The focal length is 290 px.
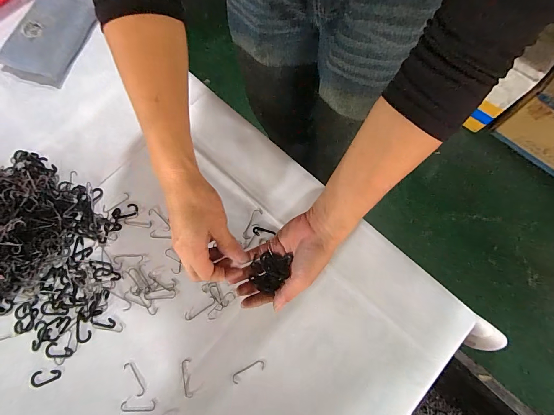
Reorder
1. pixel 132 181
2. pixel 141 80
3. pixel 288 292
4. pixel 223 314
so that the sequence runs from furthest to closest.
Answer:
pixel 132 181 > pixel 223 314 > pixel 288 292 > pixel 141 80

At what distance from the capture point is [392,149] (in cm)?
28.1

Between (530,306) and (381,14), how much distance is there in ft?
4.006

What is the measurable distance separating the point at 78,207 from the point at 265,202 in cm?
27.0

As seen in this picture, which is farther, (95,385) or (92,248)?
(92,248)

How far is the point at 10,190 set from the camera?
1.280ft

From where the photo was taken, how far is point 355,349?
1.222 ft

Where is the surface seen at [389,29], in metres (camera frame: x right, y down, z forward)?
(0.144, -0.227, 0.378)

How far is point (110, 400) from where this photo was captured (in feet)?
1.171

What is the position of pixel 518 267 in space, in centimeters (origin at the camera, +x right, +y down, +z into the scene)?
(90.5, 22.7, 110.6)

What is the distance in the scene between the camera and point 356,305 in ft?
1.265

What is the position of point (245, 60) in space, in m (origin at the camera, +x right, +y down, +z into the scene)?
(-0.061, -0.287, 0.575)

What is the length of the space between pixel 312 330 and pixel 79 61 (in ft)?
1.850

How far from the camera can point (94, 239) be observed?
0.414 m

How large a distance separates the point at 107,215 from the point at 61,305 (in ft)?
0.429

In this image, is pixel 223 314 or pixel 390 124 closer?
pixel 390 124

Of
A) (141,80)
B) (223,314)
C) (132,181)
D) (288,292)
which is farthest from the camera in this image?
(132,181)

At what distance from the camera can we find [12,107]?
0.483 m

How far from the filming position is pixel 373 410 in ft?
1.167

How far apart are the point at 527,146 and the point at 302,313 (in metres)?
1.141

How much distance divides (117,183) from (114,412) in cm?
30.0

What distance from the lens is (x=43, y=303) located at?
0.390 meters

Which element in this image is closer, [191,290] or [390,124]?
[390,124]
